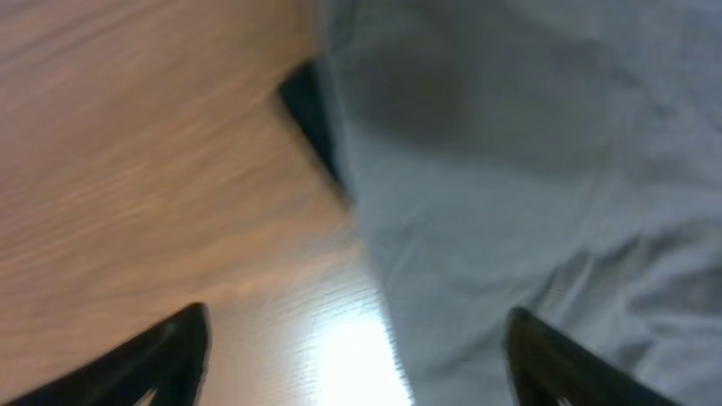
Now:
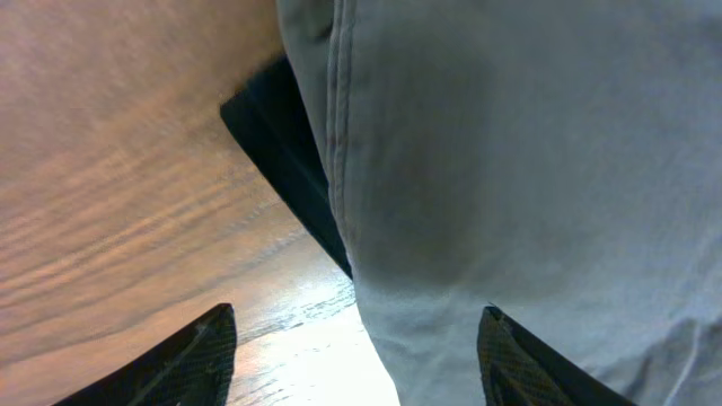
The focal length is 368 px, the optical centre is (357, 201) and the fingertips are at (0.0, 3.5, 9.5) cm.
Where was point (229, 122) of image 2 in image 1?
[285, 96]
